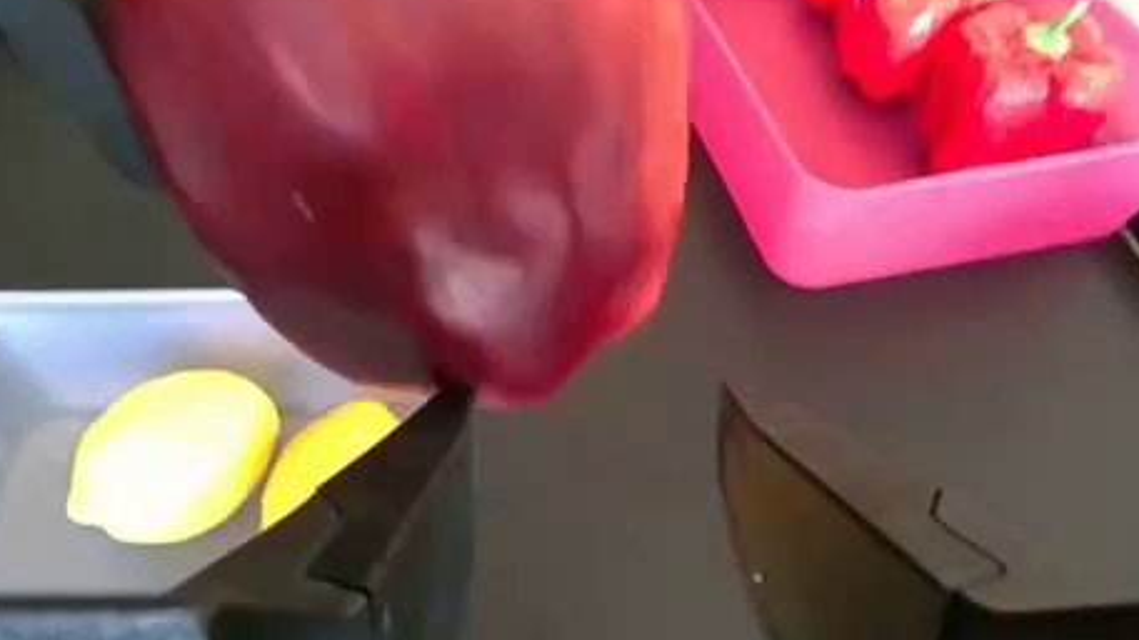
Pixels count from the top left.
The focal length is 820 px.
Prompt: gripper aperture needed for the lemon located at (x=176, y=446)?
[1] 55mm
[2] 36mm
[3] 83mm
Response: 1

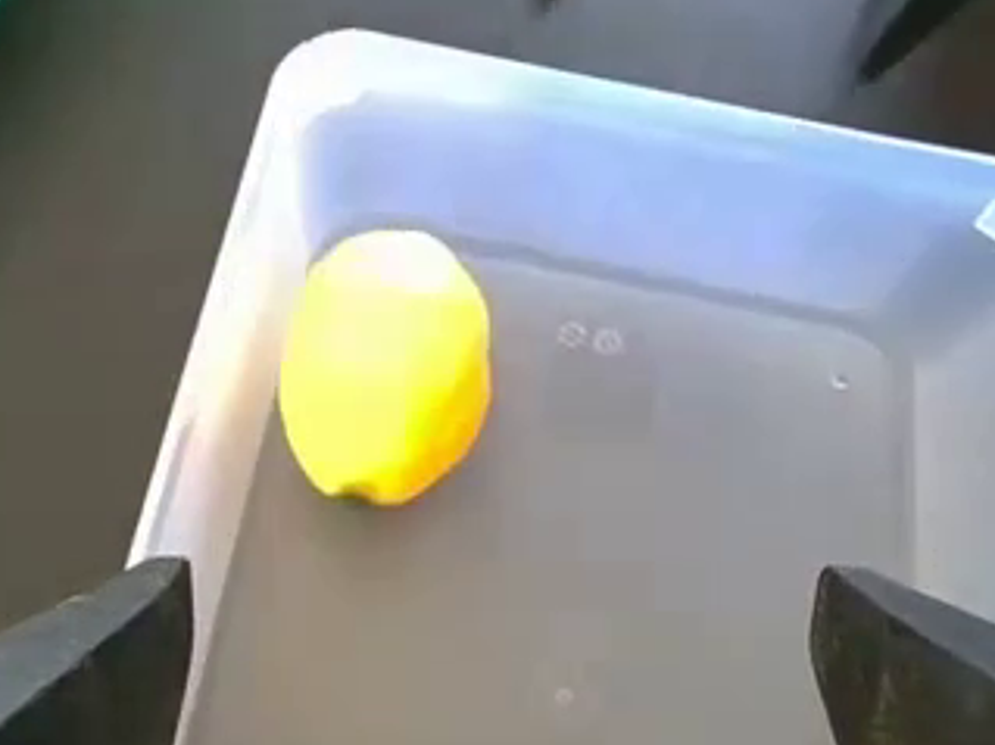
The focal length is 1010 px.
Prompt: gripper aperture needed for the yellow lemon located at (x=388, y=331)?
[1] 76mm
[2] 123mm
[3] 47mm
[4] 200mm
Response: 3

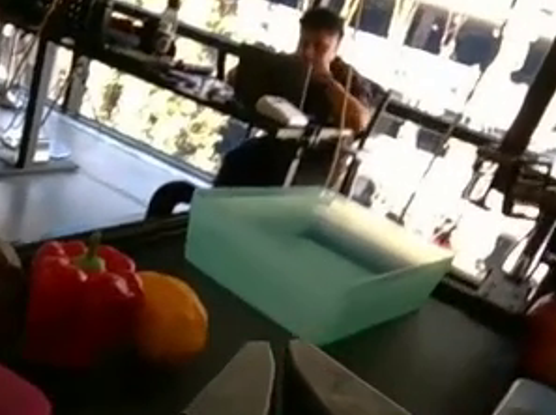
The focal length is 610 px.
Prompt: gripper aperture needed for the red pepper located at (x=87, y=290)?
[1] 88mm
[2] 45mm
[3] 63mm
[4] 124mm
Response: 3

